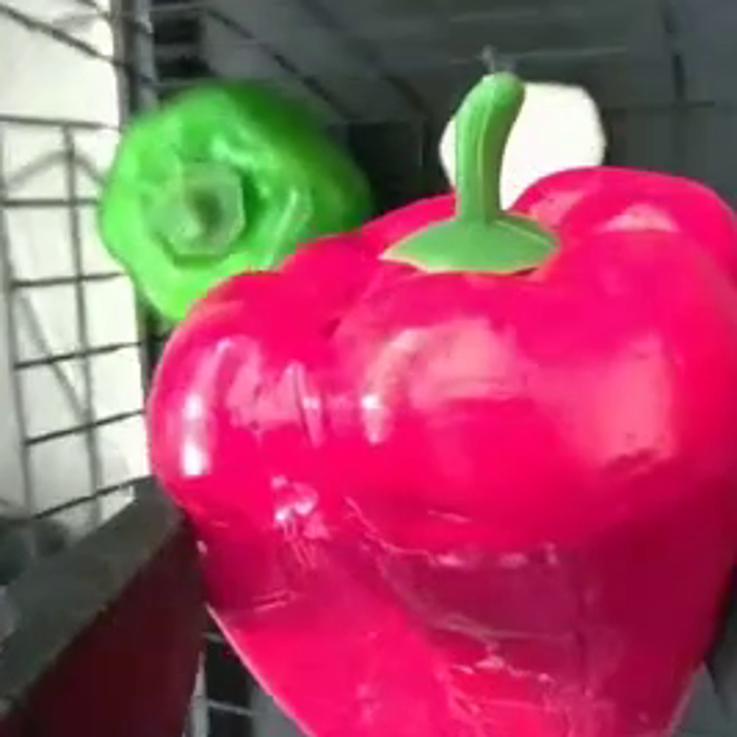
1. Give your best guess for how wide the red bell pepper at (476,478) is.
~6.2 centimeters
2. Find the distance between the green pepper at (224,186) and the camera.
~25.5 centimeters
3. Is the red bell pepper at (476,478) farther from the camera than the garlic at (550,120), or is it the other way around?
the garlic
